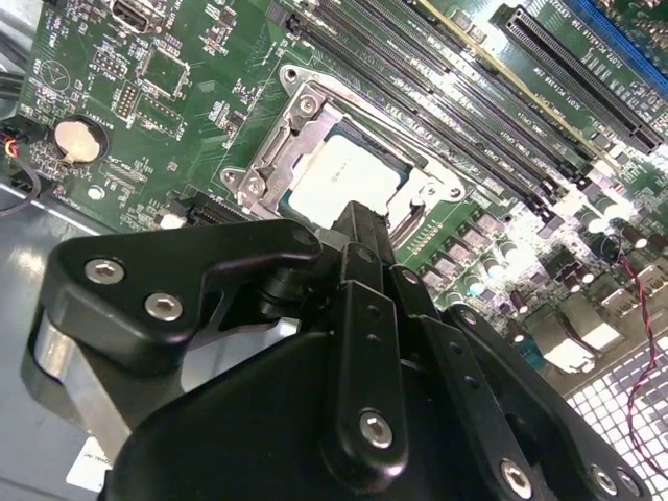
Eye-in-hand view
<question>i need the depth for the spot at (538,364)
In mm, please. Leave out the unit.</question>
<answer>247</answer>
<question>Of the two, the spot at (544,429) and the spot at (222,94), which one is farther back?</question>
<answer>spot at (222,94)</answer>
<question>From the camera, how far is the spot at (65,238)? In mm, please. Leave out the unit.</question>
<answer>201</answer>
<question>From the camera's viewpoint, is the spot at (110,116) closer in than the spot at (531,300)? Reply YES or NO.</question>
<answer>YES</answer>
